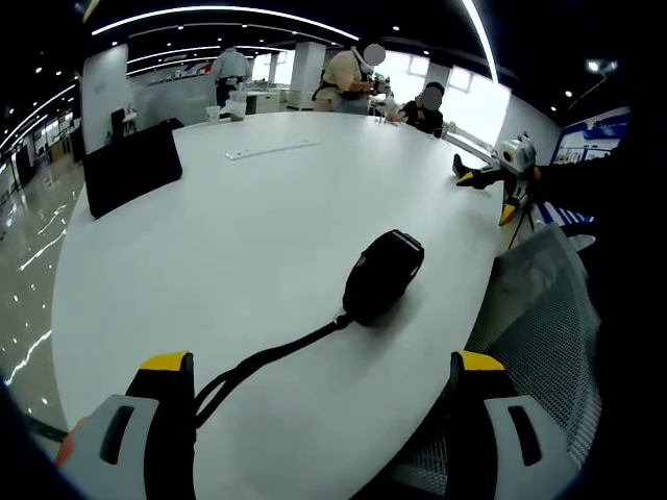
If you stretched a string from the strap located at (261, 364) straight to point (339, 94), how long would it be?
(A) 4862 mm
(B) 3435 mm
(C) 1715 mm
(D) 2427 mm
C
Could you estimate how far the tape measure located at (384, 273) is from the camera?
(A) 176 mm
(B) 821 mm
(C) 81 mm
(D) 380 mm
A
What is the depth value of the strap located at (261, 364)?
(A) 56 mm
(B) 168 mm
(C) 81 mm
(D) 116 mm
B
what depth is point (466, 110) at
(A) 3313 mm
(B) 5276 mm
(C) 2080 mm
A
